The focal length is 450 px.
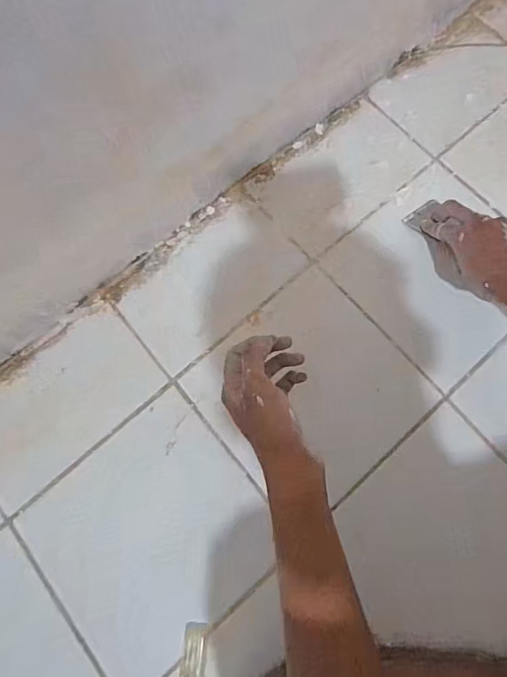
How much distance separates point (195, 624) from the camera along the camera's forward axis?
449 mm

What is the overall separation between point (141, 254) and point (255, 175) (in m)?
0.16

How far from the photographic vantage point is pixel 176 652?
0.45 metres

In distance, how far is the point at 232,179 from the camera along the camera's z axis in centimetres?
52.7

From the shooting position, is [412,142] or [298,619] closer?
[298,619]

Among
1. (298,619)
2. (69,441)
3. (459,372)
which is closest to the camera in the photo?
(298,619)

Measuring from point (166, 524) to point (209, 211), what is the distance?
13.13 inches

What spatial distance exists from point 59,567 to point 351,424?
307mm

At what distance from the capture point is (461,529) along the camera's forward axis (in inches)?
20.84

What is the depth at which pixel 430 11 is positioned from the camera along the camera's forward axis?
1.691ft

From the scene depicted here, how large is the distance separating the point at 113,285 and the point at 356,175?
31.0cm

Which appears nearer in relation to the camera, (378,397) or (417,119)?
(378,397)

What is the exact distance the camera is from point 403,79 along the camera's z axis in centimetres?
53.4

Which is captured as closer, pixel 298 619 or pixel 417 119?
pixel 298 619

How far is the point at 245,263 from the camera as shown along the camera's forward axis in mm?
507

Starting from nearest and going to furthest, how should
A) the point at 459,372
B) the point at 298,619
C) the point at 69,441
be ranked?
the point at 298,619
the point at 459,372
the point at 69,441

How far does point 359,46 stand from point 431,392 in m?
0.42

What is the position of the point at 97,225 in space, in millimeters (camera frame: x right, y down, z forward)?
(-152, -115, 453)

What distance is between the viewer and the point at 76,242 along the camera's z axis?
0.43 metres

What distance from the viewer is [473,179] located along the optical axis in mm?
502

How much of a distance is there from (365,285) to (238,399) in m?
0.21

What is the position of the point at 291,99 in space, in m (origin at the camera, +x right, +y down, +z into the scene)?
(0.047, -0.292, 0.516)

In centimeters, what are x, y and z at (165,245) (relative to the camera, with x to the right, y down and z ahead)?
(-10.0, -11.1, 52.6)
